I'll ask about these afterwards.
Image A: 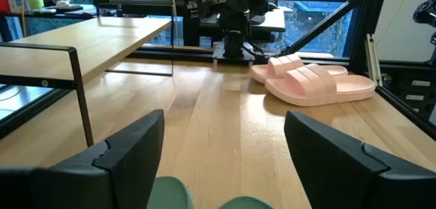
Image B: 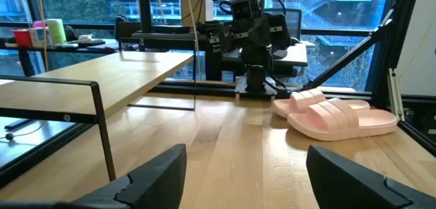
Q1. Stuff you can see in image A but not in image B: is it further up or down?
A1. Down.

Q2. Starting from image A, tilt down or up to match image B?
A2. Up.

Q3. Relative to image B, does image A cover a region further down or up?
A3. Down.

